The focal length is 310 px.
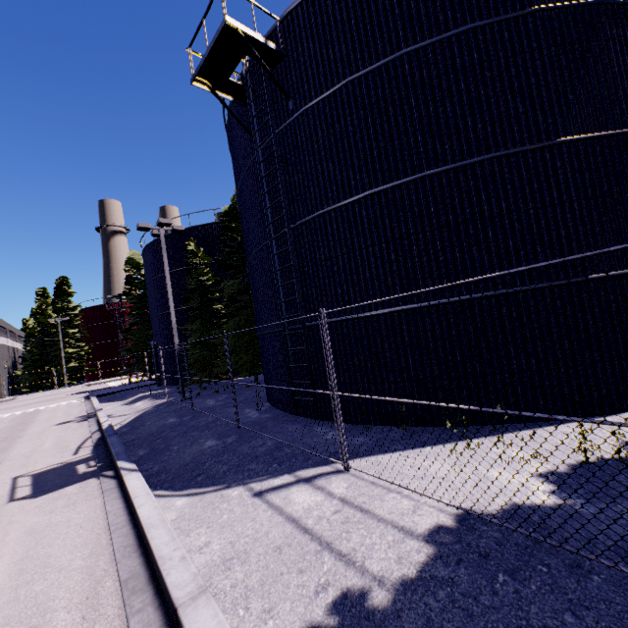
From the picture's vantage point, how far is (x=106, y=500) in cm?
648

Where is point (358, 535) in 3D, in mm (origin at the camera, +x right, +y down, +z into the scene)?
(614, 3042, 4316)

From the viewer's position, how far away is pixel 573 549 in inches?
128

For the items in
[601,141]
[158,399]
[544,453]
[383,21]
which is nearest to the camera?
[544,453]

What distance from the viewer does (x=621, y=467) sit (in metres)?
4.75

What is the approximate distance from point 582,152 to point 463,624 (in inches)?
351

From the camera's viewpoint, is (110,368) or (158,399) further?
(110,368)

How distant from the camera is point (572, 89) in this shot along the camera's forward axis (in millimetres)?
7051

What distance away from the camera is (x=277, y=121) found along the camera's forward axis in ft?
32.7

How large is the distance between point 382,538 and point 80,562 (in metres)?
4.48

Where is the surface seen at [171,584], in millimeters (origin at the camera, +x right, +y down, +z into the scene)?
(-1626, 3079, 3576)

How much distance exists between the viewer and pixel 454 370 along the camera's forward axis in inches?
291

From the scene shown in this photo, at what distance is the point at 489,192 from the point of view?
7188 millimetres

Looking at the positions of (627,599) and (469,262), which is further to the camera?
(469,262)

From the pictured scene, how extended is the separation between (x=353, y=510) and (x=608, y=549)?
2971 mm

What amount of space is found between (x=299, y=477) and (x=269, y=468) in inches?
38.8

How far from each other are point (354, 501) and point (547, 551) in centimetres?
251

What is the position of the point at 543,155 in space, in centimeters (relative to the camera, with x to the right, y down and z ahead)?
(513, -355, 703)

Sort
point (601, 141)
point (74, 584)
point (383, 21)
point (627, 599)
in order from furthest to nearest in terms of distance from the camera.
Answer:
point (383, 21), point (601, 141), point (74, 584), point (627, 599)

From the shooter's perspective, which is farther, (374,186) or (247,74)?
(247,74)

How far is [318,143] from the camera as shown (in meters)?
8.95

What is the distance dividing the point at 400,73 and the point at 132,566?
1106 cm

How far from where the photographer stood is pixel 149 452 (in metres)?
10.1
